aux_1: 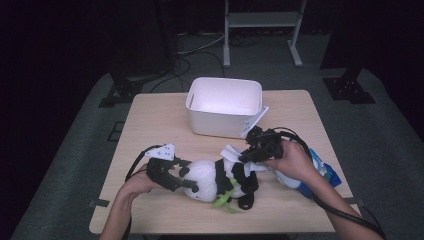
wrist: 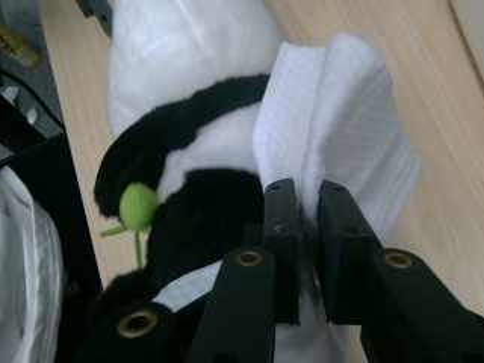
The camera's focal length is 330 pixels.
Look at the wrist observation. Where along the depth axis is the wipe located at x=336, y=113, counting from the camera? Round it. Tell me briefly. About 0.11 m.
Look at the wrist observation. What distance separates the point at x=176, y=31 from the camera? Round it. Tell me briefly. Somewhere near 0.16 m.
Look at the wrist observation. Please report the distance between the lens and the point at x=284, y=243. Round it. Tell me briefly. Somewhere near 0.08 m.
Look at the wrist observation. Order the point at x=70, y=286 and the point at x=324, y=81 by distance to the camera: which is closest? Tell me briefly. the point at x=324, y=81
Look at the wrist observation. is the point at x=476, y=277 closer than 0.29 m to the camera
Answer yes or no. Yes.
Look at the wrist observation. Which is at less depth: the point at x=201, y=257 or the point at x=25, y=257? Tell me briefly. The point at x=201, y=257 is closer to the camera.
